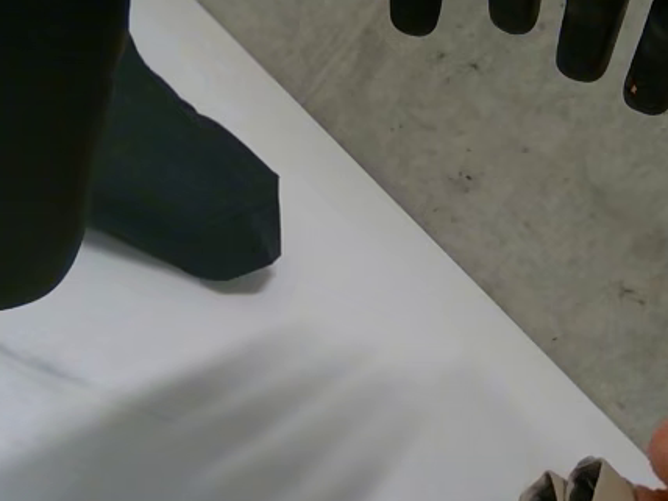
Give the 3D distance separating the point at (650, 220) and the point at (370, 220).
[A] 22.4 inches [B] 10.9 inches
[B] 10.9 inches

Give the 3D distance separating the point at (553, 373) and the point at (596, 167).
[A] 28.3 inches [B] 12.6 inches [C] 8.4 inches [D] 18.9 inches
[C] 8.4 inches

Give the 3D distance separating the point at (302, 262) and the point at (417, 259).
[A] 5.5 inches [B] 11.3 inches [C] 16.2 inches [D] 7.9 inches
[D] 7.9 inches

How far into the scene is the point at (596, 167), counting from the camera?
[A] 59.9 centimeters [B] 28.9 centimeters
[A] 59.9 centimeters

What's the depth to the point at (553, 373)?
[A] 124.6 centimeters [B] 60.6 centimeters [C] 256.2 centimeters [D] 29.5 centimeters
[B] 60.6 centimeters

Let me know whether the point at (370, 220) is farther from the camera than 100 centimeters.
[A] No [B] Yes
[A] No

